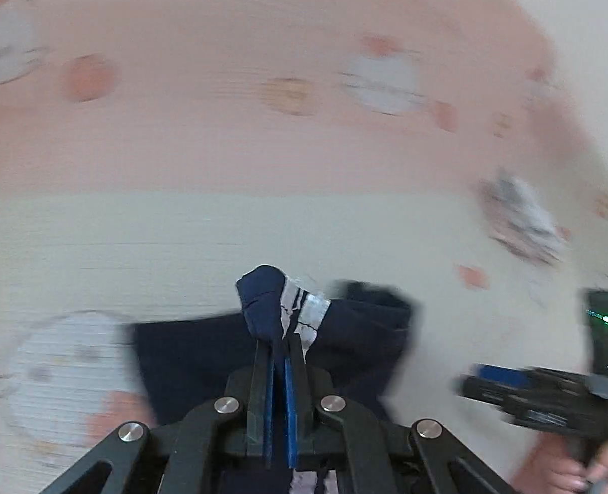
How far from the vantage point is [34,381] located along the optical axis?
0.143 metres

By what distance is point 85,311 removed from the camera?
19.0 centimetres

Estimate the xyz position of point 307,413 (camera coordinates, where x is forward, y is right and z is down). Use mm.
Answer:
(76, 2, 45)

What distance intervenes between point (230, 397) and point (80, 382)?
0.162m

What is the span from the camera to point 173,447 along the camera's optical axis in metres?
0.057

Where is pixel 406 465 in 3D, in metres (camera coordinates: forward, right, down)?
(0.060, 0.027, 0.053)

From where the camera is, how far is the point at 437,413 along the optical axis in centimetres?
22.7

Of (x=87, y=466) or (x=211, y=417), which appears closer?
(x=87, y=466)

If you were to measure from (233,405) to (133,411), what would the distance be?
0.477 ft

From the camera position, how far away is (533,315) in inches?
14.41

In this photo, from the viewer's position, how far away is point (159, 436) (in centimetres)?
6.2

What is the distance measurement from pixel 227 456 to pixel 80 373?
0.575ft

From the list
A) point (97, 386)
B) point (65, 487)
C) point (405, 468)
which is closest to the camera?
point (65, 487)

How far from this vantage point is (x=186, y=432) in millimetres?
63

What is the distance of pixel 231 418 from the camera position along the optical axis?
7.1cm

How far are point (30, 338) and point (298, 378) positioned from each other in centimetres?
22.0

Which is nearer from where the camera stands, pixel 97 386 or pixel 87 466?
pixel 87 466
